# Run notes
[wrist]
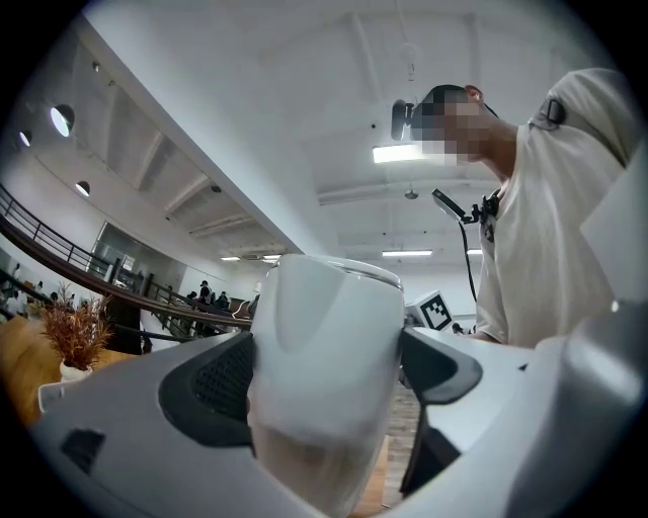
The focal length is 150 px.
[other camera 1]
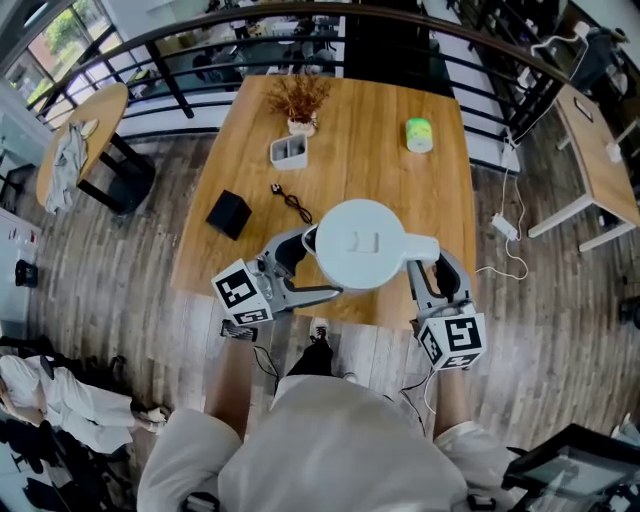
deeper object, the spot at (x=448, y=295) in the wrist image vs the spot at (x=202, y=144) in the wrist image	The spot at (x=448, y=295) in the wrist image
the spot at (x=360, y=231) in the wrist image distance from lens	13.3ft
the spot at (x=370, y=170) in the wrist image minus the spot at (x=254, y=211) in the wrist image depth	3.0ft
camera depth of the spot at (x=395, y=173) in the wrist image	8.0ft
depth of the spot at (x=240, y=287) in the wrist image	21.5ft
